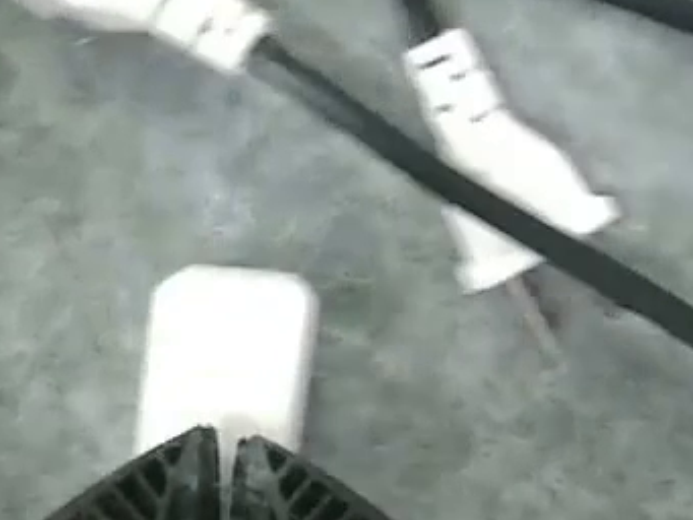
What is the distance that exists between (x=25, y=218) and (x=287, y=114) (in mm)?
50

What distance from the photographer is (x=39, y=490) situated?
0.158 metres

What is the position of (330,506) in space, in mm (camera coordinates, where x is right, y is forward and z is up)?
(-2, 112, -30)

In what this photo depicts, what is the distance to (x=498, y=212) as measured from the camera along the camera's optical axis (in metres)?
0.147

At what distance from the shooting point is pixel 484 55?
159mm

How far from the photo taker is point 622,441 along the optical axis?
0.518 ft

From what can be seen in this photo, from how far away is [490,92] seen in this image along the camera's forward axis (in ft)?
0.488

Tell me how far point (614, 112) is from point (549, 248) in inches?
1.13

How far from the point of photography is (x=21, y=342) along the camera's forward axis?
160mm

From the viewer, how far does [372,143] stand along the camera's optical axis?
14.8 centimetres

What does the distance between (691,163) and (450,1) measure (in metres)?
0.048

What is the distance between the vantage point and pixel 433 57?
0.490 ft

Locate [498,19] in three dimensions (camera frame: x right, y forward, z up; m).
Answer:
(0.025, 0.159, 0.040)

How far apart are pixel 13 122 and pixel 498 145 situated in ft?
0.278

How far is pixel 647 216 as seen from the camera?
0.159 meters

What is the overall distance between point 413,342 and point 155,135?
2.29 inches

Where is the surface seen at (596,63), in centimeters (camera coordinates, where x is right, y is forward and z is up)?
(4.1, 16.0, 3.2)

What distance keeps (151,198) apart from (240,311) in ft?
0.097
